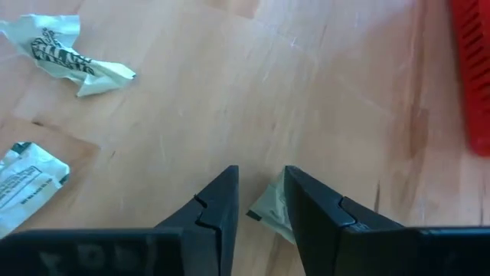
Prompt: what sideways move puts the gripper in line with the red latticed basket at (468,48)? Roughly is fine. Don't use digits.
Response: Right by twelve centimetres.

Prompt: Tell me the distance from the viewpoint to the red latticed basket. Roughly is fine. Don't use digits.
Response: Fourteen centimetres.

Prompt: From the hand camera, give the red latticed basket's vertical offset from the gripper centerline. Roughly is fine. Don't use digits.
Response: Up by five centimetres.

